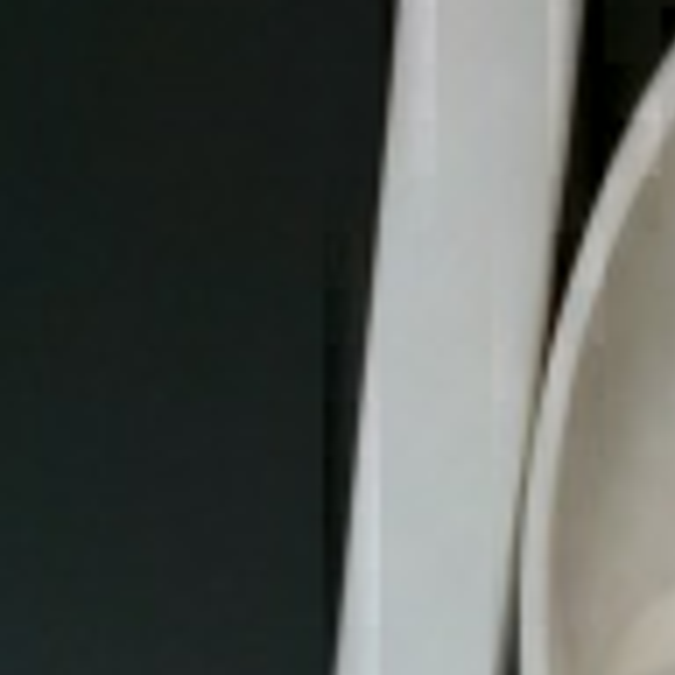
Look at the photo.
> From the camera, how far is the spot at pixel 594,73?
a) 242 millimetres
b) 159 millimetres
b
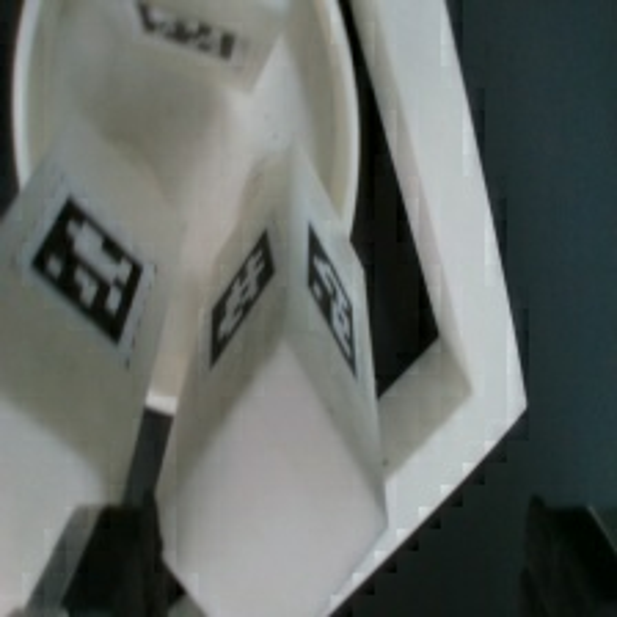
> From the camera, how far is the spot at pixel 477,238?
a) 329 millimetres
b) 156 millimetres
b
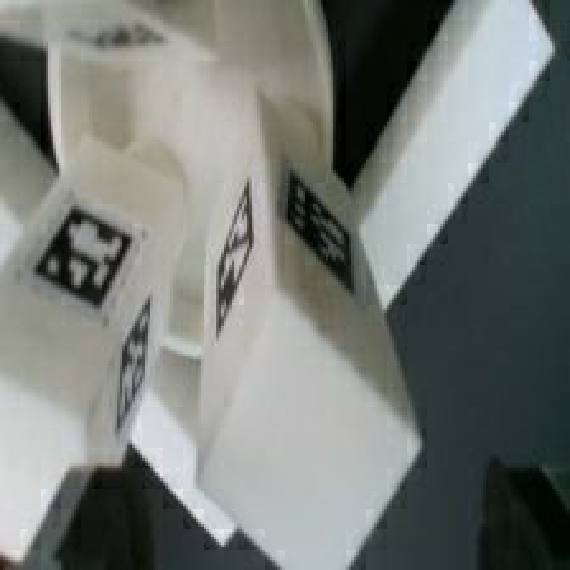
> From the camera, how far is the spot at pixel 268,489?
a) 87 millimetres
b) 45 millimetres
a
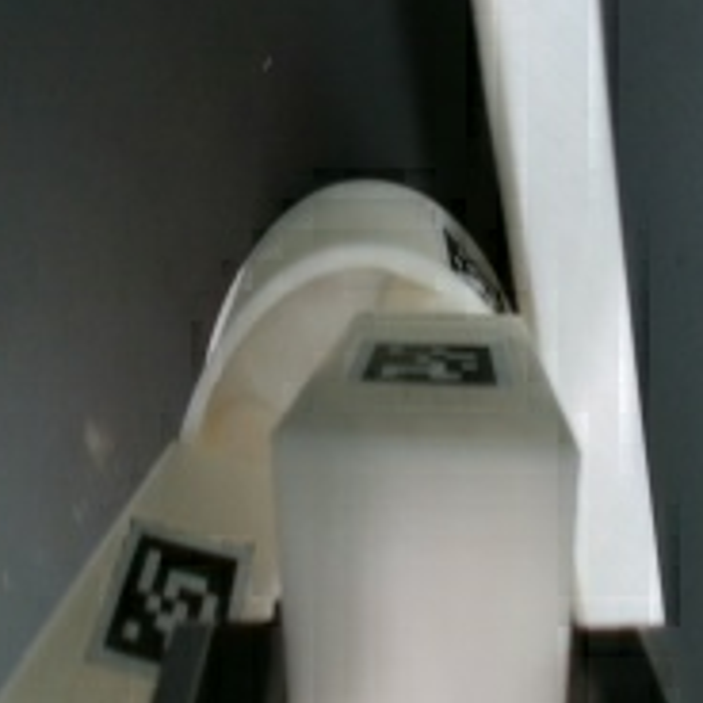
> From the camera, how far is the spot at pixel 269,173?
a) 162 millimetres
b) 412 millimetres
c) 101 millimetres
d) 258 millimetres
a
